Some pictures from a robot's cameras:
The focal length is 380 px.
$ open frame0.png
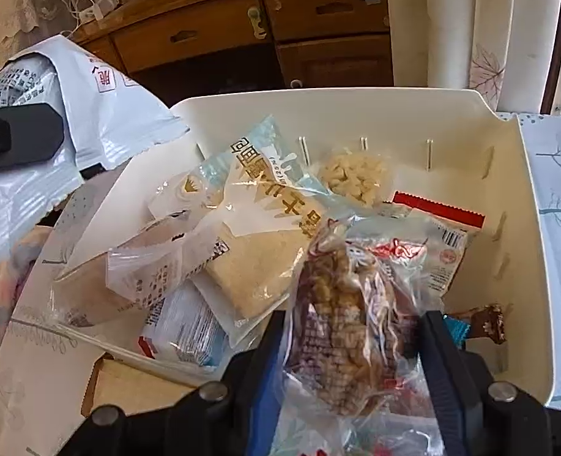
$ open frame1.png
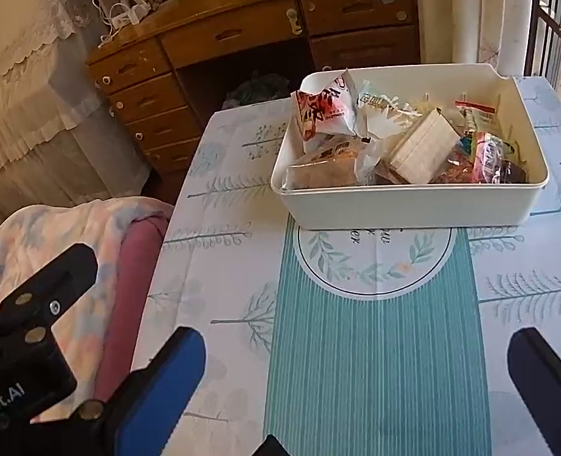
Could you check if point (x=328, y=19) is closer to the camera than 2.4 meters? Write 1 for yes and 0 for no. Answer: 1
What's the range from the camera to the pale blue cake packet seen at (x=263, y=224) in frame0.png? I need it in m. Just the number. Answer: 0.260
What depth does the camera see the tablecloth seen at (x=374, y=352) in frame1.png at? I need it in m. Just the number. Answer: 0.370
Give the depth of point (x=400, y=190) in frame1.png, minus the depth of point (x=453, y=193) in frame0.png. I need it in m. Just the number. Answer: 0.066
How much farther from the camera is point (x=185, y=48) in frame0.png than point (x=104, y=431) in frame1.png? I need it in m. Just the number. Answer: 0.872
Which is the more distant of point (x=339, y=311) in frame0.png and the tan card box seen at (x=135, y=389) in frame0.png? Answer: tan card box seen at (x=135, y=389) in frame0.png
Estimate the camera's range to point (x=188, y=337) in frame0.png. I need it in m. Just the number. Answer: 0.248
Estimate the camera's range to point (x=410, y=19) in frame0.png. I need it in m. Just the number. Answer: 0.364
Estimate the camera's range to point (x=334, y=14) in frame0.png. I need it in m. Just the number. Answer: 0.795
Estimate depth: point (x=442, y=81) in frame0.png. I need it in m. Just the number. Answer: 0.367
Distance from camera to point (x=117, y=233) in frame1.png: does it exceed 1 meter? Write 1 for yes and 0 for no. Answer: 0
